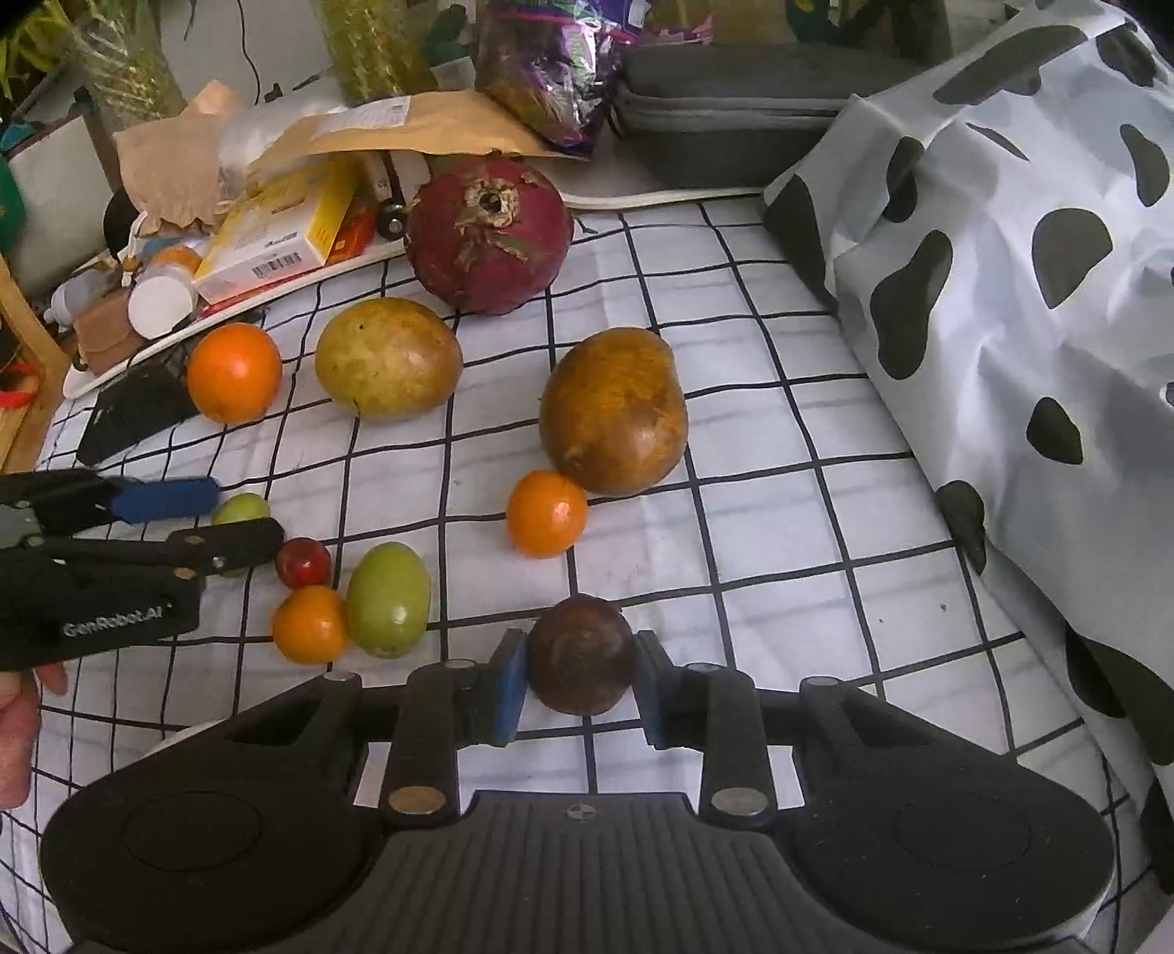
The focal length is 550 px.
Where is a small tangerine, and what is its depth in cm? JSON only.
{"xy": [547, 513], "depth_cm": 17.5}
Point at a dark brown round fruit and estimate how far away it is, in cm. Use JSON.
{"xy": [582, 654], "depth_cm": 13.0}
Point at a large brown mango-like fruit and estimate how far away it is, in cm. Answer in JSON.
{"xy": [613, 410], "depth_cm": 16.8}
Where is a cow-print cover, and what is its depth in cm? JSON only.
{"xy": [1028, 294], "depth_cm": 14.4}
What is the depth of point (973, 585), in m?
0.16
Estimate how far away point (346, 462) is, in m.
0.22
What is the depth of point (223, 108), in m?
0.32
